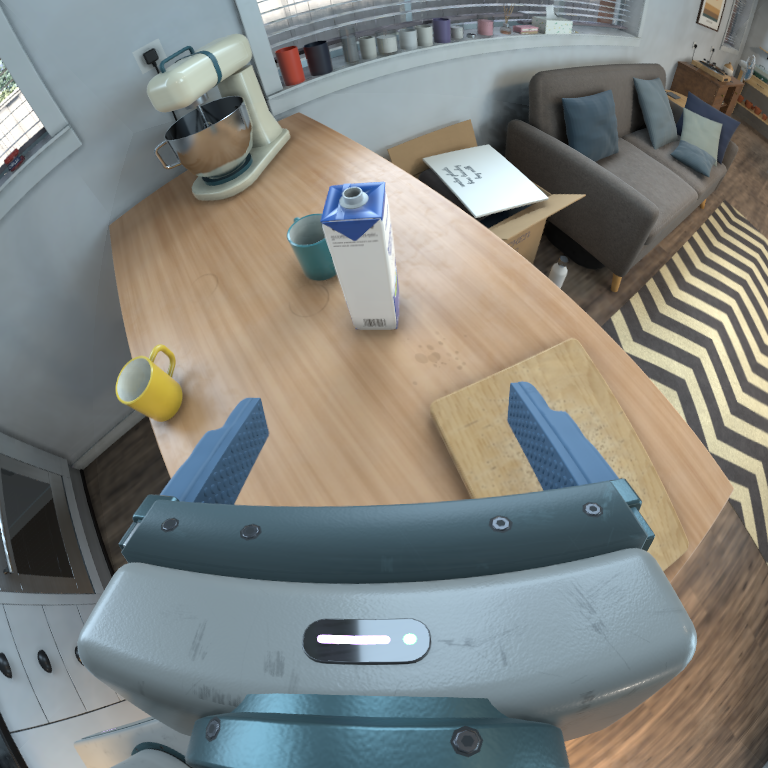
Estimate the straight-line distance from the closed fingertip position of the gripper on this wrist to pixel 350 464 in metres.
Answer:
0.336

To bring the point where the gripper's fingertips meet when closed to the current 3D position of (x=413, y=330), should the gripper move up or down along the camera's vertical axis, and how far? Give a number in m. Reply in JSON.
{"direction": "up", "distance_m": 0.092}

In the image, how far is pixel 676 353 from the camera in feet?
4.620

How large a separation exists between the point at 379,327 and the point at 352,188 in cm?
22.8

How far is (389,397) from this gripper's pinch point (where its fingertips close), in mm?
352

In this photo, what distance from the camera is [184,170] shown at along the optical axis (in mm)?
909

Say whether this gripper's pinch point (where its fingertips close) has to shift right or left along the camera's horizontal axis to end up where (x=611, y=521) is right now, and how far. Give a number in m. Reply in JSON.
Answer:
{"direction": "right", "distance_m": 0.045}

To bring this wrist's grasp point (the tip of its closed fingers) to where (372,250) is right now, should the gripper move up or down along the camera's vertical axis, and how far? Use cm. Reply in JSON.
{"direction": "up", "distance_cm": 16.3}

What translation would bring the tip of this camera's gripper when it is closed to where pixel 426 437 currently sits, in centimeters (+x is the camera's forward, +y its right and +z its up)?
(32.3, 5.6, -5.9)

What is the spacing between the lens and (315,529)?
69 millimetres

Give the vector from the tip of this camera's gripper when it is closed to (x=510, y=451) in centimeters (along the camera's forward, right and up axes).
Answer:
(28.1, 15.9, -7.4)

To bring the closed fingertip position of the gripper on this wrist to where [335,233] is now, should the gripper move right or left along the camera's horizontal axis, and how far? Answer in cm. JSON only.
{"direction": "left", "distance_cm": 5.4}

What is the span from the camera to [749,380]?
1290 mm

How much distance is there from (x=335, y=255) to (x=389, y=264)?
0.065 metres

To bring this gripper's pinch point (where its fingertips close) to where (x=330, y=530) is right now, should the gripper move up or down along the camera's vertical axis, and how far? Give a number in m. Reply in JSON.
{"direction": "down", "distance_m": 0.017}

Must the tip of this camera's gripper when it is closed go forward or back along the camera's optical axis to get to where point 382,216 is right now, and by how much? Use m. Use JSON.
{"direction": "forward", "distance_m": 0.200}

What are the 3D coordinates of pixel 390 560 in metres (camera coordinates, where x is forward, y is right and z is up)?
(0.061, 0.001, -0.032)

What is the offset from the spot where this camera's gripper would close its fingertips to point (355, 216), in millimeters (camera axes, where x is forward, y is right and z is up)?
(199, -31, 187)

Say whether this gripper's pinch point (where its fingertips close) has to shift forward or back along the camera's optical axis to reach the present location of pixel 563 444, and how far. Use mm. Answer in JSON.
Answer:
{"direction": "back", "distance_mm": 54}

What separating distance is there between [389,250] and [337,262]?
0.209ft
